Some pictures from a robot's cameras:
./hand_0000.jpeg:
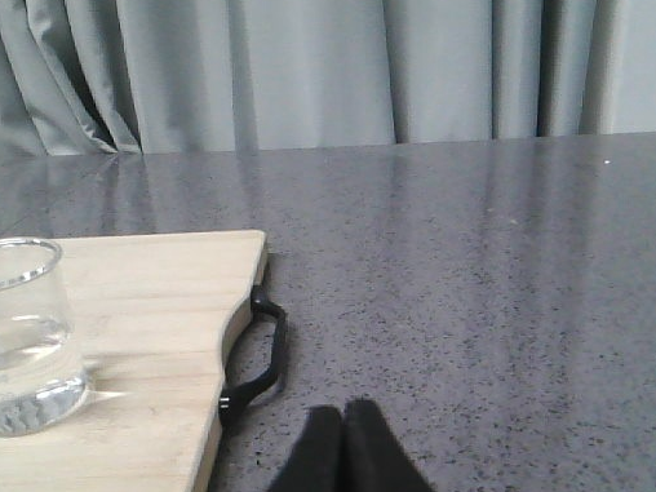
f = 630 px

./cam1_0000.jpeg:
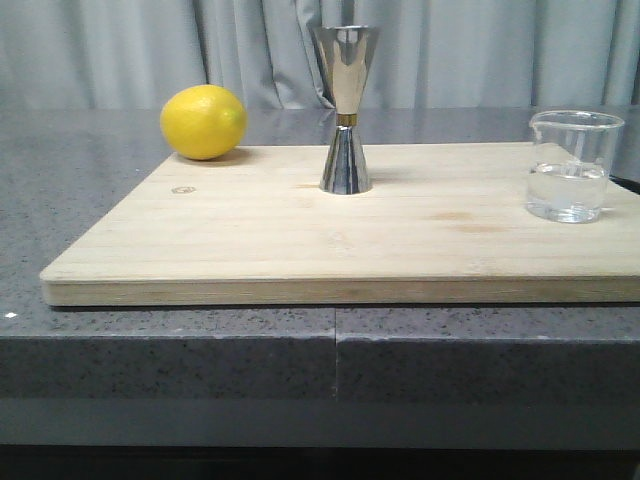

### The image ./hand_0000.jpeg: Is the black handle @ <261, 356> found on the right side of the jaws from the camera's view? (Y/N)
N

